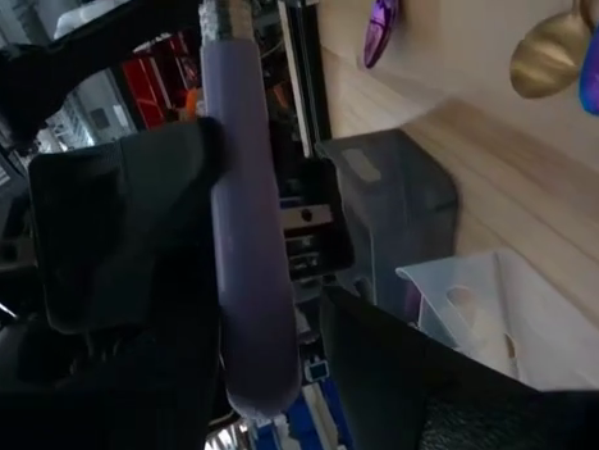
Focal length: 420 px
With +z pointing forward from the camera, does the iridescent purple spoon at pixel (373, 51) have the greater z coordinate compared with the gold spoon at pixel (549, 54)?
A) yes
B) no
A) yes
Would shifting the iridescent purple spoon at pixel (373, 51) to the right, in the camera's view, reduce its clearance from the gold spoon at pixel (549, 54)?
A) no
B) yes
B) yes
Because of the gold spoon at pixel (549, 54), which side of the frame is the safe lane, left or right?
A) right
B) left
B) left
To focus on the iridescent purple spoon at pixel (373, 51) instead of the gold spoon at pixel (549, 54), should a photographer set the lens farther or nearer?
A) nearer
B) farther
B) farther
